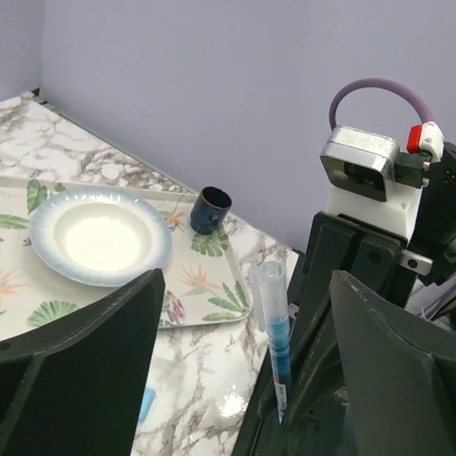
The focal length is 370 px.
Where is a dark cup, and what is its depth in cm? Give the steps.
Location: (213, 204)
Edge pixels: (198, 233), (220, 190)
Span in the image = √((220 - 198)² + (233 - 190)²) = 48 px
Physical span ≈ 9.4 cm
Depth = focal length · physical span / span in the image = 370 · 9.4 / 48 = 72.5 cm
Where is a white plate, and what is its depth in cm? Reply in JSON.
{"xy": [99, 237], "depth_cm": 61.0}
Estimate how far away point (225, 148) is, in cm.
81.6
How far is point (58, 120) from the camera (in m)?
0.801
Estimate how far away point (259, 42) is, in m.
0.683
